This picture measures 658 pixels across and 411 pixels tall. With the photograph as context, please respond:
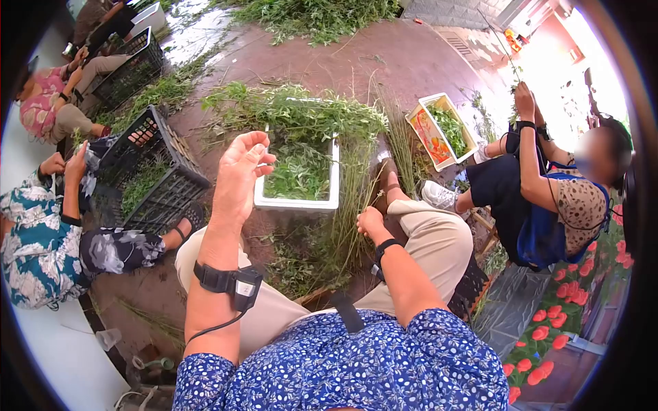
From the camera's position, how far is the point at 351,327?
12.62 inches

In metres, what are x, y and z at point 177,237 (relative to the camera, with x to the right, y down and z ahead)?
(-0.503, 0.116, 0.629)

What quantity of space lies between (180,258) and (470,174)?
847mm

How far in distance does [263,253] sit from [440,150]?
2.964ft

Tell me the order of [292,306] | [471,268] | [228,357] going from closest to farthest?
[228,357]
[292,306]
[471,268]

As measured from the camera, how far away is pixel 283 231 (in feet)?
2.574

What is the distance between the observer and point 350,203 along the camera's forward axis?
2.526ft

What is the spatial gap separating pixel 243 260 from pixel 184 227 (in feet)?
1.452

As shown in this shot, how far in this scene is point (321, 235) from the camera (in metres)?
0.806

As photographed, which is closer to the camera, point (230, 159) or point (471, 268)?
point (230, 159)

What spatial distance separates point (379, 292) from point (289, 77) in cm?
98.2

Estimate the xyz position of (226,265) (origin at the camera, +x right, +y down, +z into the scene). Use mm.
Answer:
(-131, 86, 275)

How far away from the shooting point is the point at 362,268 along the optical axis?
2.571ft

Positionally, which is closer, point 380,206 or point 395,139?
point 380,206

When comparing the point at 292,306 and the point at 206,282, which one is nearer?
the point at 206,282

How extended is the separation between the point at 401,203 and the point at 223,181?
0.533m

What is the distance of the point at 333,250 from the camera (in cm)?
75.9

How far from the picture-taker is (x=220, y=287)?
263 mm

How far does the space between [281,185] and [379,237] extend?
35.1cm

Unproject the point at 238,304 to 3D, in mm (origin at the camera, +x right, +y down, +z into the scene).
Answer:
(-118, 149, 274)

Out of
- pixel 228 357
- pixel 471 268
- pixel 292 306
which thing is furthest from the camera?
pixel 471 268

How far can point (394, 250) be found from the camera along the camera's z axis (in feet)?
1.435

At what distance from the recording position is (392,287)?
0.386 metres
